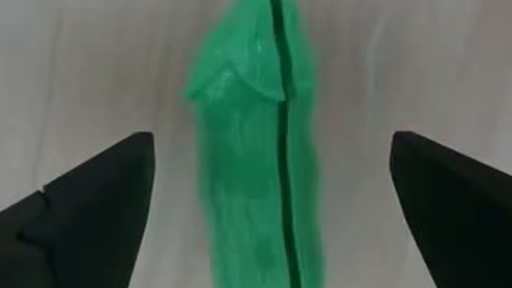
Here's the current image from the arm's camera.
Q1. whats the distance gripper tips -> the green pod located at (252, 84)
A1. 2.0 cm

